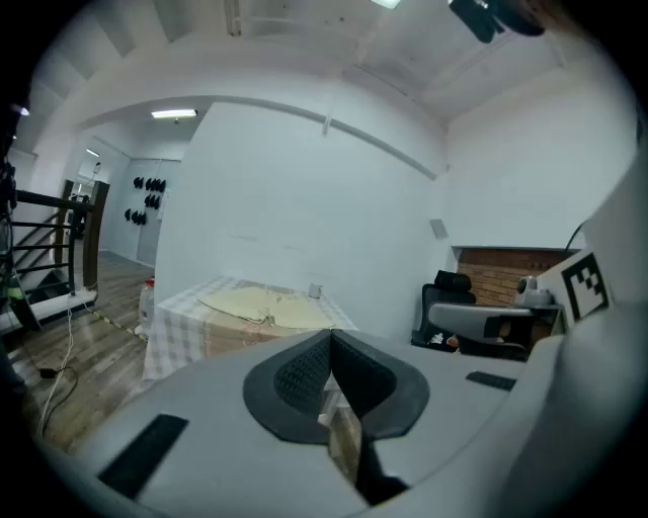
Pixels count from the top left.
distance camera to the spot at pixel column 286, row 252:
103.0 cm
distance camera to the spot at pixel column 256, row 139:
90.7 cm
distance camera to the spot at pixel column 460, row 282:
111.7 cm
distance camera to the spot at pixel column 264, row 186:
95.9 cm
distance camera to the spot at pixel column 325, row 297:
103.6 cm
